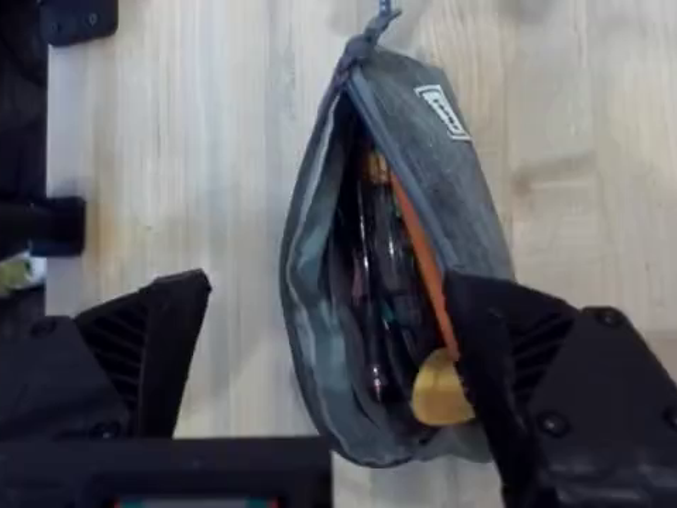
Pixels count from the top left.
(1) Give the depth of the dark pen seen at 370,268 relative to the camera.
Solution: 11.7 in
(2) hey which is further back, the small pale label seen at 440,112 or pixel 90,92
Solution: pixel 90,92
(3) Compute the norm of the vector from the dark pen seen at 370,268 to the small pale label seen at 440,112.
Solution: 3.7 in
(4) distance from camera to pixel 16,168?
Solution: 62.0 in
(5) So how far away from us is pixel 75,43 in this picture?
Solution: 16.2 in
(6) What depth does the camera see pixel 75,78 at?
Solution: 16.3 in
(7) So how far is pixel 75,43 from pixel 213,171?
Solution: 6.8 in
